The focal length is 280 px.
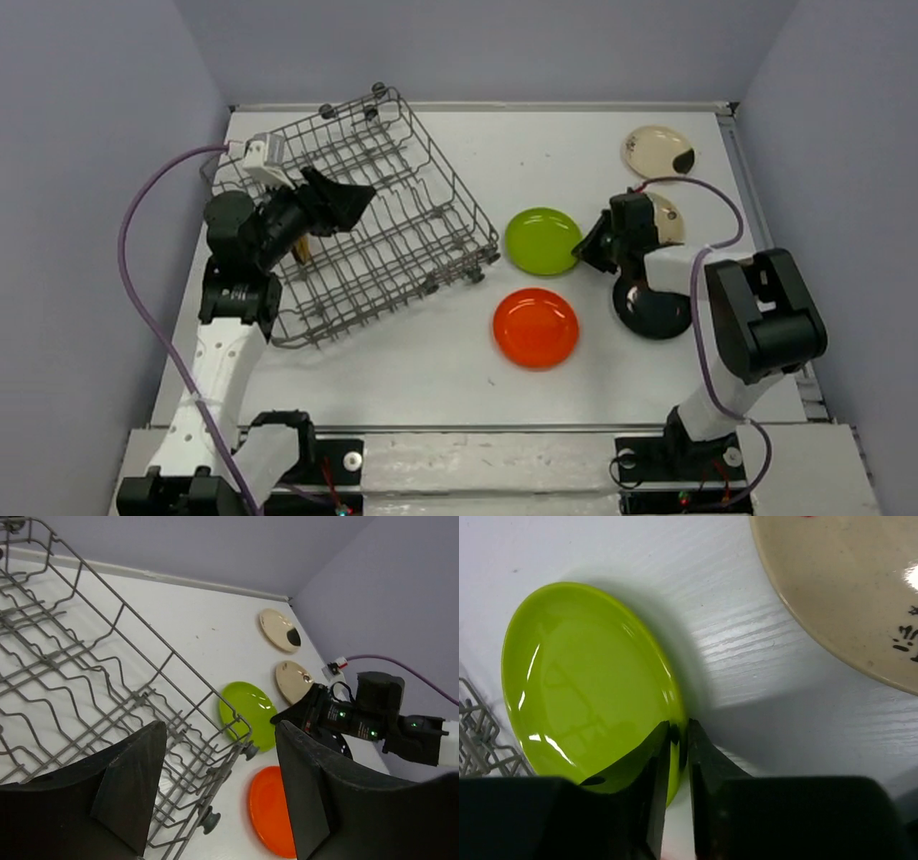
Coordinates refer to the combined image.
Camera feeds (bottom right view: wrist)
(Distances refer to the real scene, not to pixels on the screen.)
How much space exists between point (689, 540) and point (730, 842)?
126 mm

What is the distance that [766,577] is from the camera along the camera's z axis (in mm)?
114

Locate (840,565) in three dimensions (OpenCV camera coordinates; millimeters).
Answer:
(52, -44, 98)

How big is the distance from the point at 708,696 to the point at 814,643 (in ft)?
0.178

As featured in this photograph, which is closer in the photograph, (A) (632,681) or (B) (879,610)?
(B) (879,610)

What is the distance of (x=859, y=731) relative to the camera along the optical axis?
111mm

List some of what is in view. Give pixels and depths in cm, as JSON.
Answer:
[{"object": "lime green plate", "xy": [588, 681], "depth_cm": 17.4}, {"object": "cream plate", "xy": [839, 588], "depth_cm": 9.9}]

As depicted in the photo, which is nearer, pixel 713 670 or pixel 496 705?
pixel 713 670

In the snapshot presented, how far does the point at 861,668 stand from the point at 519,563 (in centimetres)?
20.9

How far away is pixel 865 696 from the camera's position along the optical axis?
0.107 m

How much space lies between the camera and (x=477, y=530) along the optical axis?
0.654 ft

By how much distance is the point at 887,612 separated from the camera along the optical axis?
0.094 metres

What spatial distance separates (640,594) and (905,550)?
11.0 centimetres

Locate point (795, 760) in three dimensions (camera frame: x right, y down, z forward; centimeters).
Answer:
(4.7, 3.1, 12.6)

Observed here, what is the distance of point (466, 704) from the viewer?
0.870 feet

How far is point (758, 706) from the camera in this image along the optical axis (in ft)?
0.424

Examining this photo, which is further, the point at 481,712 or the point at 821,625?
the point at 481,712

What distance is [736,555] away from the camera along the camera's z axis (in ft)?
0.388
